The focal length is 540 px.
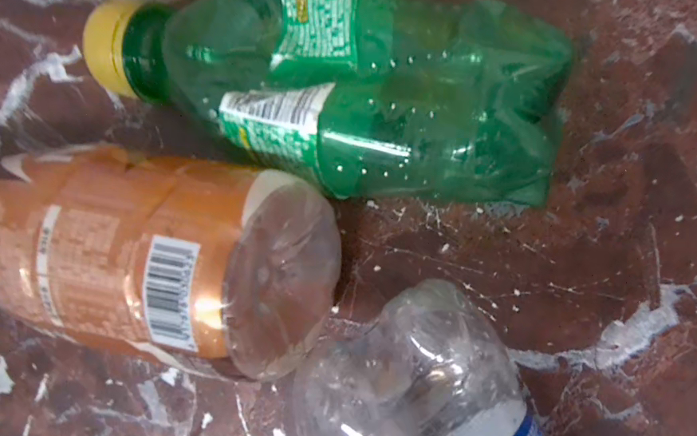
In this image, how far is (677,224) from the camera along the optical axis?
16.8cm

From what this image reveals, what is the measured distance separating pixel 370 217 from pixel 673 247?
110mm

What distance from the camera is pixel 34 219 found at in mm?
170

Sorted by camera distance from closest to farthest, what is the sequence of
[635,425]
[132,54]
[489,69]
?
[489,69]
[635,425]
[132,54]

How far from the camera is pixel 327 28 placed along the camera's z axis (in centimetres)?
17.8

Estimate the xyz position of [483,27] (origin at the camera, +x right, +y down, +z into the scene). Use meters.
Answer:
(0.039, -0.051, 0.150)

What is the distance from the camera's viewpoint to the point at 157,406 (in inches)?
8.75

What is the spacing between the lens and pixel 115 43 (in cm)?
20.0

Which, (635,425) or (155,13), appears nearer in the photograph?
(635,425)

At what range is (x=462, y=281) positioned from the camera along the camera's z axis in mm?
190

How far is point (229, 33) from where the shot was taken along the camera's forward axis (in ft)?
0.62

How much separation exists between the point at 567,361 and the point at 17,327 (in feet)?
0.68

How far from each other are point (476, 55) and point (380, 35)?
1.42 inches

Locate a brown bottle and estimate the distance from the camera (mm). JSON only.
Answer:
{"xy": [97, 247], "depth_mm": 159}

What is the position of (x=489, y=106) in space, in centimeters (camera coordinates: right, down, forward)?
(3.8, -2.8, 14.0)

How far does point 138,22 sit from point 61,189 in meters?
0.06

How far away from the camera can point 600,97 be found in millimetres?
179

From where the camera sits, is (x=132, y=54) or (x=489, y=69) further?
(x=132, y=54)

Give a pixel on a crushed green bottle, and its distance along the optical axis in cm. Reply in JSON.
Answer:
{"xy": [372, 90], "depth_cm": 15.9}
